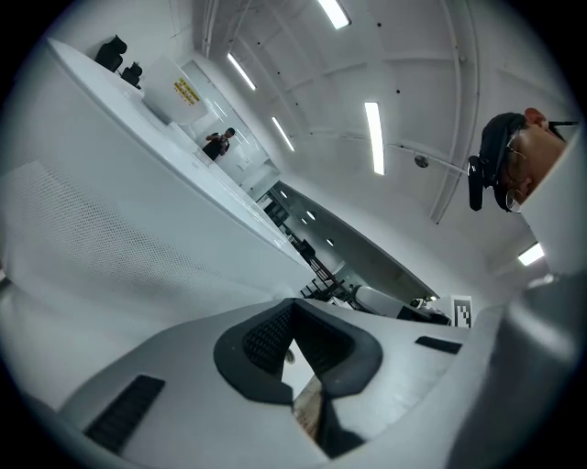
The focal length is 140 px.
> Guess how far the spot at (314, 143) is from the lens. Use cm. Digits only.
412.7
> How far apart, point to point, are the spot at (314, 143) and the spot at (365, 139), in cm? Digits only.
205.3
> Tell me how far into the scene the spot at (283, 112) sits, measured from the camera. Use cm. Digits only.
373.9
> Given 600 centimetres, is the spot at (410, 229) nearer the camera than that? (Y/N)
Y
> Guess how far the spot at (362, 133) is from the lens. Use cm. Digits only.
254.4
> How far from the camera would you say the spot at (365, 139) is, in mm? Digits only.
2521
